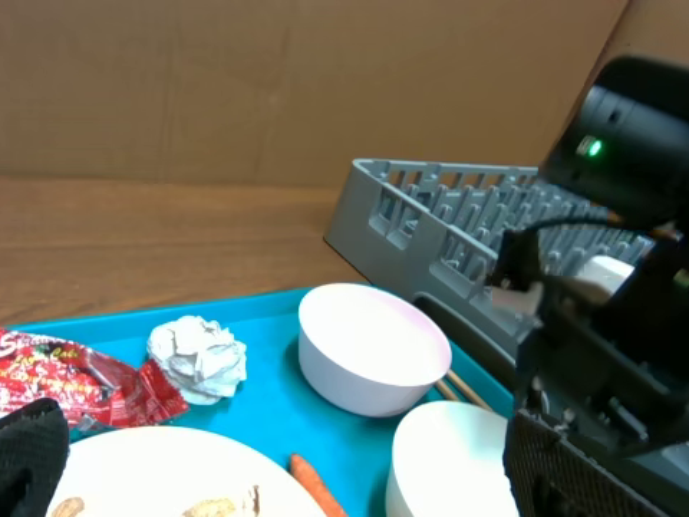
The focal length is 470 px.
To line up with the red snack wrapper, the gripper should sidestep left.
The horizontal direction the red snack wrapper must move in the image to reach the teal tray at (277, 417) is right.
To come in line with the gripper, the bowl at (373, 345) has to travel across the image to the left.
